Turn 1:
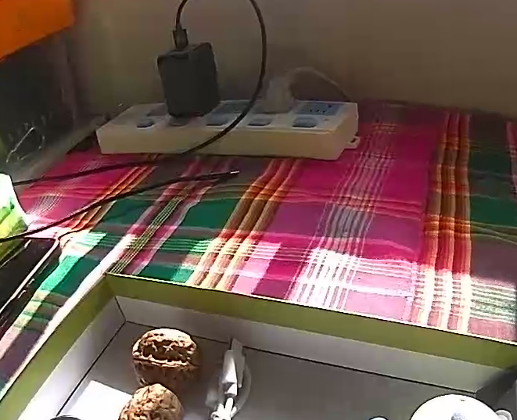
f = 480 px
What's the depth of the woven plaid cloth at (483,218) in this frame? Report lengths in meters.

0.296

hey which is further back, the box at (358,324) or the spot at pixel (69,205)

spot at pixel (69,205)

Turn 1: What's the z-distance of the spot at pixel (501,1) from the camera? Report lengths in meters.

0.389

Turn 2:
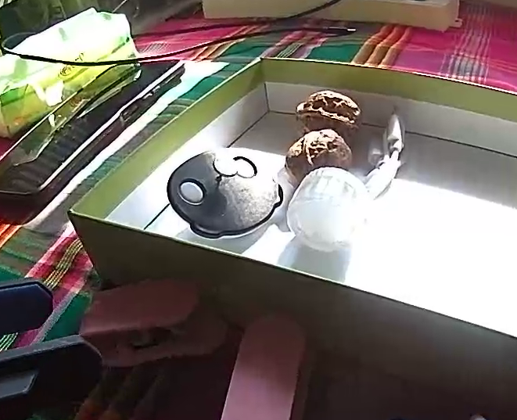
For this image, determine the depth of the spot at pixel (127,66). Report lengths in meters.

0.373

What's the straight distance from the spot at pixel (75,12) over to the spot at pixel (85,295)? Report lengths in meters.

0.433

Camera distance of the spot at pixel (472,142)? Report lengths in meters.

0.223

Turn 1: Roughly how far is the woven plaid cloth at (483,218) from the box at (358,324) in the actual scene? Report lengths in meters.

0.159

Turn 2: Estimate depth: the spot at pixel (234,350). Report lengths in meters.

0.154

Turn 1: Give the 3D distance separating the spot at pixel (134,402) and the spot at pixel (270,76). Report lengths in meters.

0.413

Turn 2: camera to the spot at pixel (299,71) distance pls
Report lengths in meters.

0.253

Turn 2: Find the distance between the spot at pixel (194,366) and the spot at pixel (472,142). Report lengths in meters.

0.170

